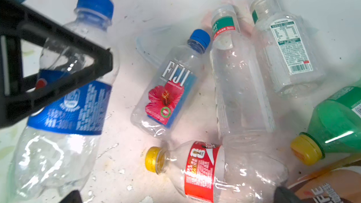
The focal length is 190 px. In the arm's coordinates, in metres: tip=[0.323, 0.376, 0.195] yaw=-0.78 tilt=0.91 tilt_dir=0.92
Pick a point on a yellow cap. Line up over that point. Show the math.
Yellow cap: pixel (307, 149)
Going straight down, the gripper lands at: (193, 191)
Offset right in the image ≈ 0.127 m
Offset up in the image ≈ 0.039 m
Image right, in the arm's axes = (cos(yaw), sin(yaw)) = (cos(-0.78), sin(-0.78)) = (0.711, -0.703)
Image up, in the arm's axes = (-sin(yaw), cos(yaw)) = (0.703, 0.711)
Move = offset right × image right + offset up × image up = 0.127 × (0.711, -0.703) + 0.039 × (0.703, 0.711) = (0.118, -0.062) m
Goal = tip + move = (0.323, 0.376) + (0.118, -0.062) = (0.441, 0.314) m
Distance to move = √(0.118² + (-0.062)²) = 0.133 m
Lined up before the move (within 0.02 m)? 0.133 ≥ 0.02, so no
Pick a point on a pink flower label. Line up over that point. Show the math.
Pink flower label: pixel (170, 89)
Going straight down, the gripper lands at: (193, 191)
Offset right in the image ≈ -0.026 m
Offset up in the image ≈ 0.111 m
Image right, in the arm's axes = (cos(yaw), sin(yaw)) = (cos(-0.78), sin(-0.78)) = (0.711, -0.703)
Image up, in the arm's axes = (-sin(yaw), cos(yaw)) = (0.703, 0.711)
Move = offset right × image right + offset up × image up = -0.026 × (0.711, -0.703) + 0.111 × (0.703, 0.711) = (0.060, 0.097) m
Goal = tip + move = (0.323, 0.376) + (0.060, 0.097) = (0.383, 0.473) m
Distance to move = √(0.060² + 0.097²) = 0.114 m
Lined up before the move (within 0.02 m)? 0.114 ≥ 0.02, so no
